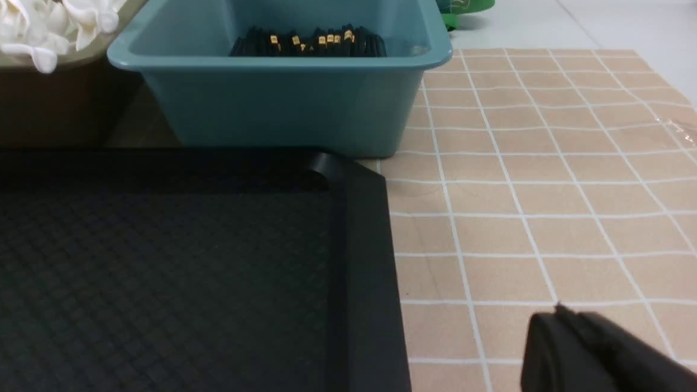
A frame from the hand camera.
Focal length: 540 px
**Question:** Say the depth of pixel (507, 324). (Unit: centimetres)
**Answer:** 29.4 cm

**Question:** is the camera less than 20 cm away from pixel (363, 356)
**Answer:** No

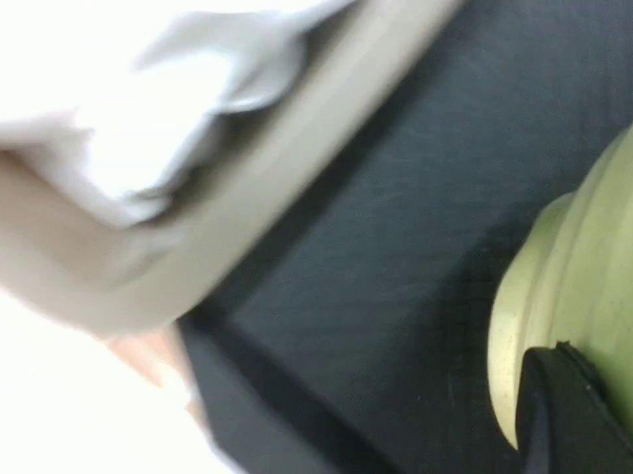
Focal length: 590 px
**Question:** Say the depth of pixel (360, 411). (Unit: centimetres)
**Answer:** 25.6 cm

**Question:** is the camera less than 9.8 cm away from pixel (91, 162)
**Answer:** No

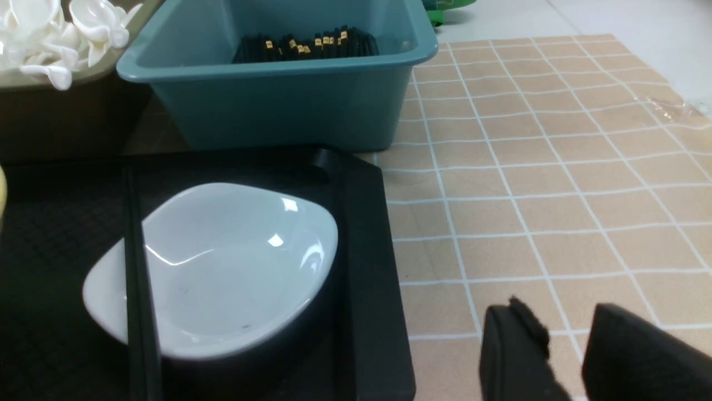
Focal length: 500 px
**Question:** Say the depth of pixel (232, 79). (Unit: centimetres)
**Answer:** 34.9 cm

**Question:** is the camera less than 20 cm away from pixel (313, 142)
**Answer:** No

